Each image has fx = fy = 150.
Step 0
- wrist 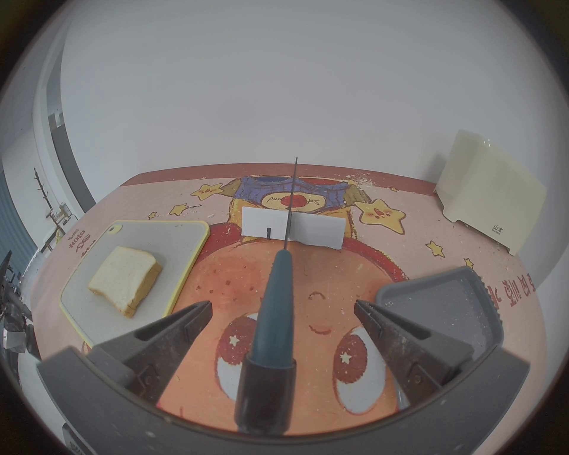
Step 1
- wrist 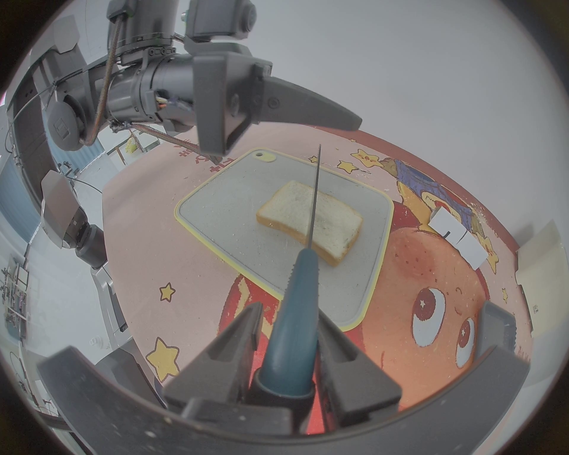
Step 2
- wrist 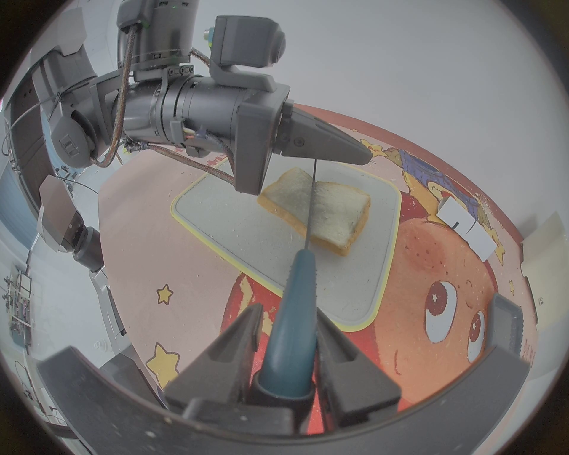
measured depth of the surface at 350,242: 12.7 cm
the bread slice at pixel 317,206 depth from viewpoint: 14.6 cm
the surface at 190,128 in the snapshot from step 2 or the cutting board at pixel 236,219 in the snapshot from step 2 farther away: the cutting board at pixel 236,219 in the snapshot from step 2
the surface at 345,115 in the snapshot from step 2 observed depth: 35.5 cm
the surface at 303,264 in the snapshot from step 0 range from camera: 15.1 cm
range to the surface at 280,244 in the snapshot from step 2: 14.4 cm
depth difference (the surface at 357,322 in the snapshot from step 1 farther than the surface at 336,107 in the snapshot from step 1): 3.0 cm
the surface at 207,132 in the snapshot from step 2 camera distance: 8.0 cm
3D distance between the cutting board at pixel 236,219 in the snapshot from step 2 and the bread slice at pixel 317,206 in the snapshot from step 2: 8.5 cm
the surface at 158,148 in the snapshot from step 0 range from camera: 38.9 cm
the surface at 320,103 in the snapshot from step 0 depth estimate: 26.9 cm
